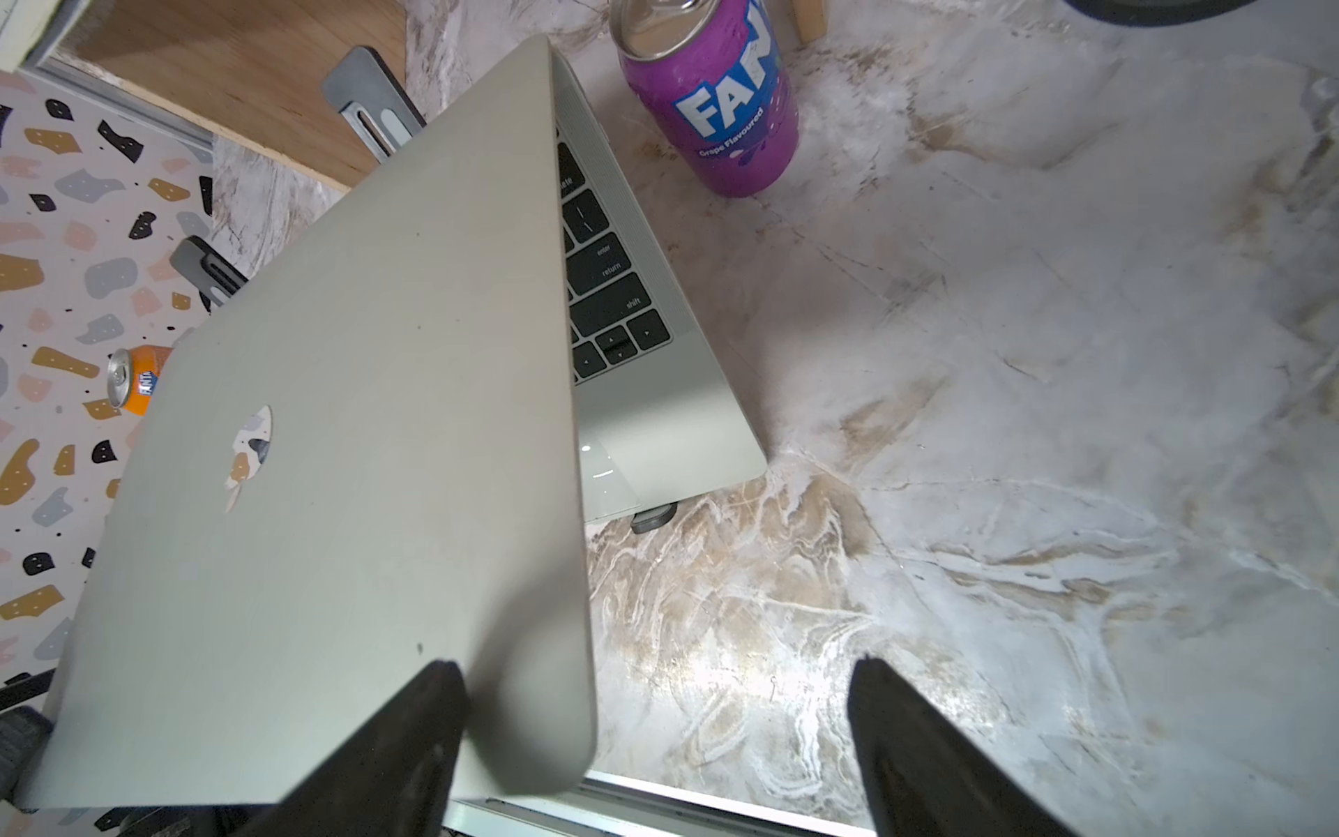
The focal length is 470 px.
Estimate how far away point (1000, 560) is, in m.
0.223
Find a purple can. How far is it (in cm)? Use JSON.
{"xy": [699, 56], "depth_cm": 19.1}
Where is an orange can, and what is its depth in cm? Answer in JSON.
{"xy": [132, 367], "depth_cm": 44.4}
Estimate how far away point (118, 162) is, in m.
0.610
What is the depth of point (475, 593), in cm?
10.1
